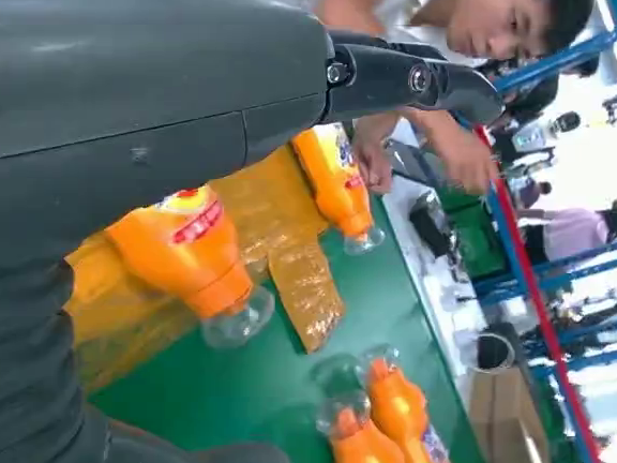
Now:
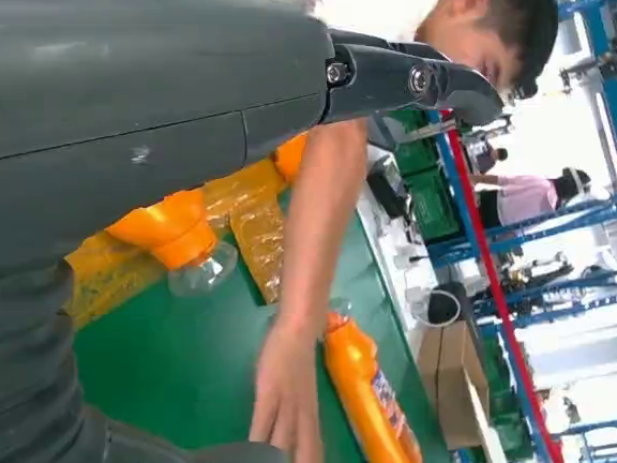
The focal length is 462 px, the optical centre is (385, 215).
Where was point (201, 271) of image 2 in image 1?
[237, 319]
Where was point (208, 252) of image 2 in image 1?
[244, 298]
